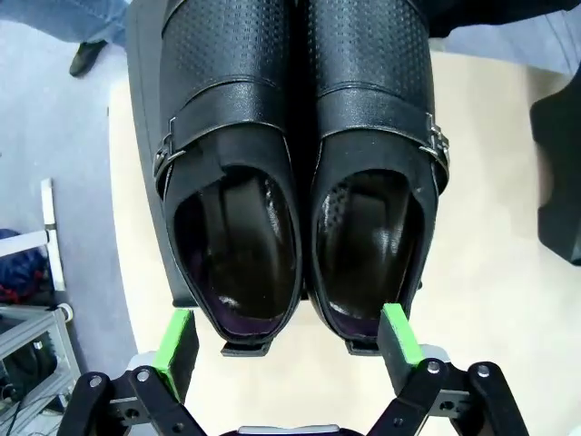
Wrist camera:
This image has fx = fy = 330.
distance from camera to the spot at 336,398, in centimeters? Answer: ~34 centimeters
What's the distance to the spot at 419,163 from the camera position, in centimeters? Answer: ~14 centimeters
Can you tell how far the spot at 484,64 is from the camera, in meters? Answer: ~0.30 meters
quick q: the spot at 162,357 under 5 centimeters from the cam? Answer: no
